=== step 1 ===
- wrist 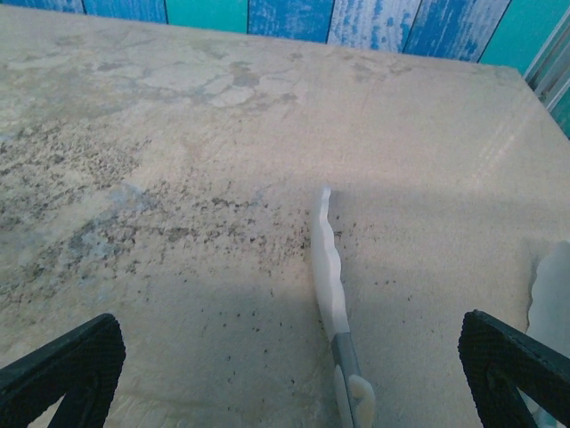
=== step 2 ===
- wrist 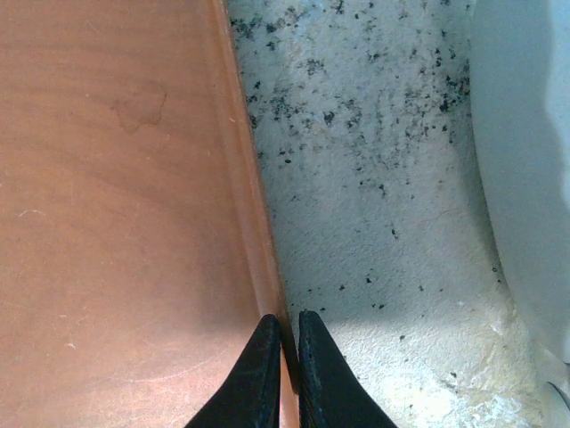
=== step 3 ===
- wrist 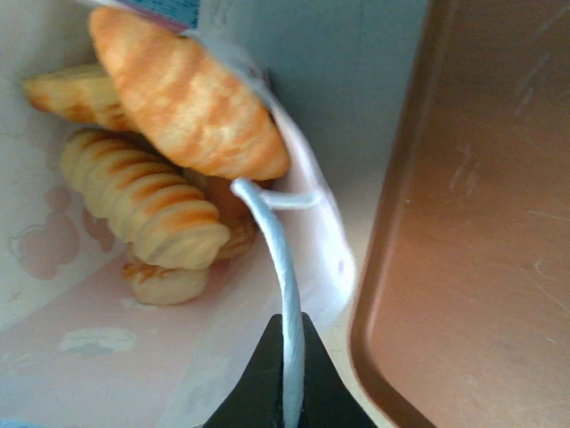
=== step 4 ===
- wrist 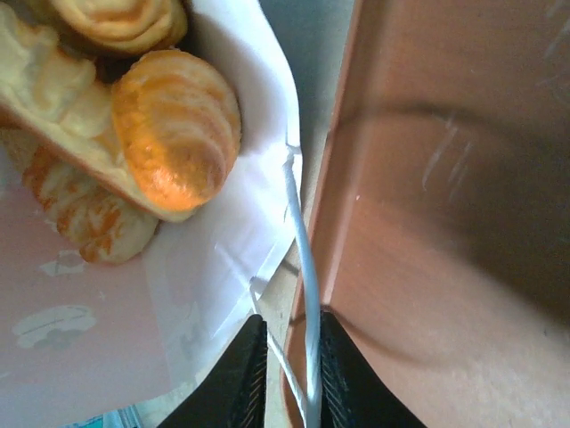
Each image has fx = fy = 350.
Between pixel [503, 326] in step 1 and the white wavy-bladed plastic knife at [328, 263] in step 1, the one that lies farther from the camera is the white wavy-bladed plastic knife at [328, 263] in step 1.
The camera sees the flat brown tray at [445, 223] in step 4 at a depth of 105 mm.
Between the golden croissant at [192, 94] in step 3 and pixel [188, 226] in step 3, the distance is 71 mm.
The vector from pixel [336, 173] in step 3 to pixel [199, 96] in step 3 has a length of 127 mm.
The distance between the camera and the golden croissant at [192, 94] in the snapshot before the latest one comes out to 160 mm.
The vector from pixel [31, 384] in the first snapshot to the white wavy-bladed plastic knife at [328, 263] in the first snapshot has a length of 128 mm.
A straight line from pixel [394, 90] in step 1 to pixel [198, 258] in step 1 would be 259 mm long.
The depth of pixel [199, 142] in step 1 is 266 mm.
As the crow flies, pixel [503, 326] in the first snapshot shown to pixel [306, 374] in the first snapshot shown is 108 mm.
